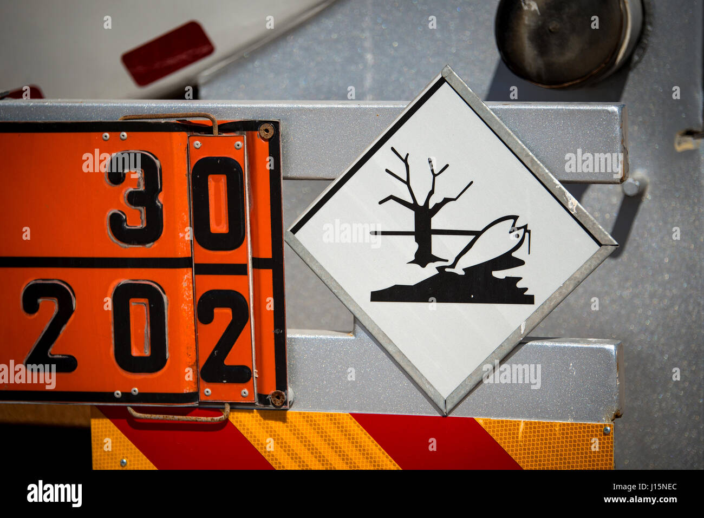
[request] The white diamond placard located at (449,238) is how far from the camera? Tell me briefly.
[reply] It's roughly 103.4 cm from the lens.
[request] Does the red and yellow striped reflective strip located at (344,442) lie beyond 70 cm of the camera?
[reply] yes
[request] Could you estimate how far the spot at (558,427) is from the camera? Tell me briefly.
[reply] The depth is 104.7 cm.
